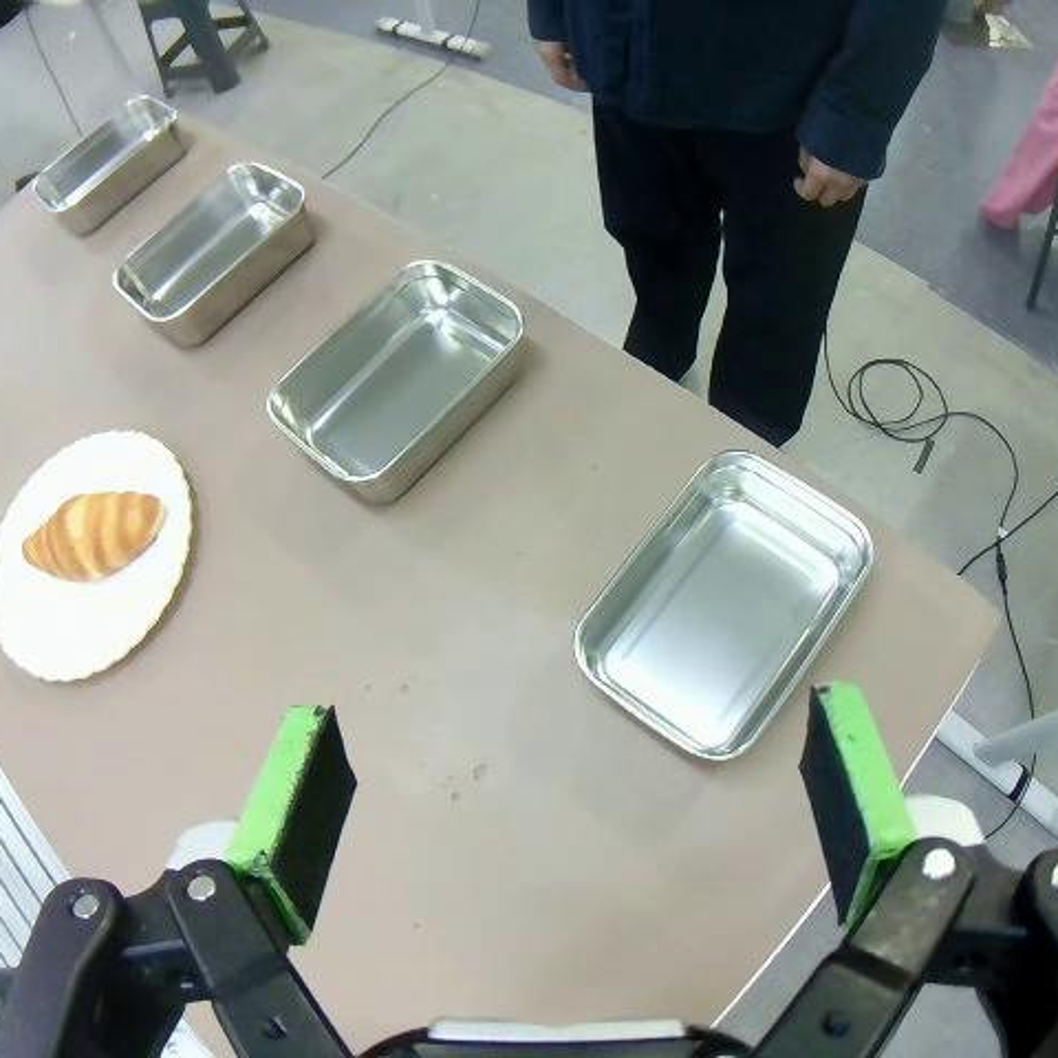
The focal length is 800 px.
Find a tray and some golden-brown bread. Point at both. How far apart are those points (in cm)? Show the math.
Tray: pixel (706, 629), depth ≈ 52.4 cm
Golden-brown bread: pixel (98, 534), depth ≈ 56.3 cm
Gap across the image ≈ 46.8 cm
Depth gap = 56.3 − 52.4 = 3.9 cm
Distance = √(gap across the image² + depth gap²) = √(46.8² + 3.9²) = 47.0 cm
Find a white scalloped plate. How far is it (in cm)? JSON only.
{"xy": [62, 629], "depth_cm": 56.1}
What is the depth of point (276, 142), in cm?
217.8
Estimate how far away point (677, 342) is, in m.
1.469
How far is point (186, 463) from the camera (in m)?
0.620
